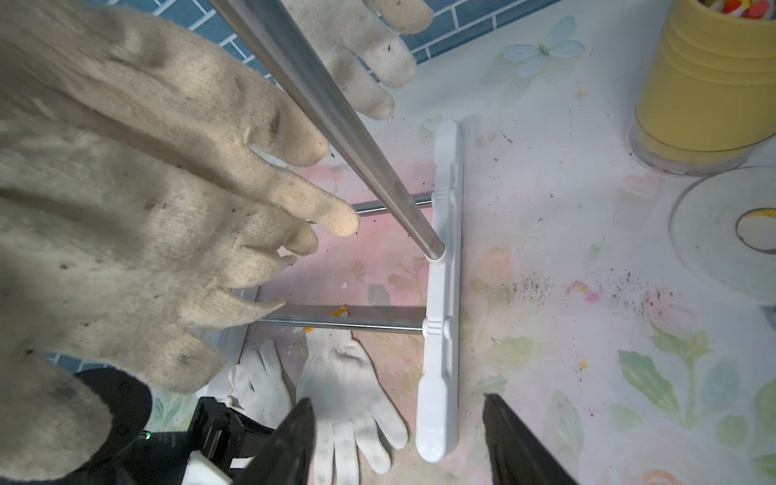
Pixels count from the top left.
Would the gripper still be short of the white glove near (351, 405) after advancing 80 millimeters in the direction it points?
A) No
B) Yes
B)

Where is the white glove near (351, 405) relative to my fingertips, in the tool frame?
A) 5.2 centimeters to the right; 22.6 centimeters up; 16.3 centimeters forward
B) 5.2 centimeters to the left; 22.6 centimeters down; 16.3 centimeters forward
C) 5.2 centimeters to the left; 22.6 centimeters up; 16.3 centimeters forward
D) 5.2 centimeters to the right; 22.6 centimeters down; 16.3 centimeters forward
B)

